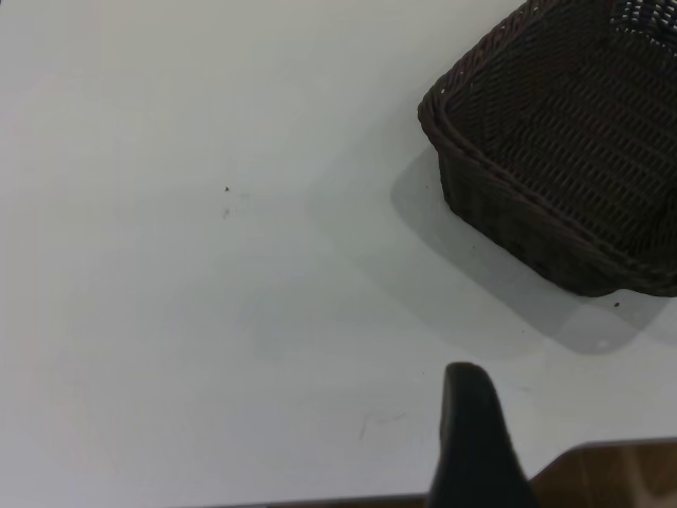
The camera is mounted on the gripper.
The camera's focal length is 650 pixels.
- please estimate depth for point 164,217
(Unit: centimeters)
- about 48.8 cm
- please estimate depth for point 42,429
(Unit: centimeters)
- about 42.0 cm
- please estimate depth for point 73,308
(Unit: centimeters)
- about 45.7 cm
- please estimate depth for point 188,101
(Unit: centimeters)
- about 53.6 cm
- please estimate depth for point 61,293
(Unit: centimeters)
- about 46.2 cm
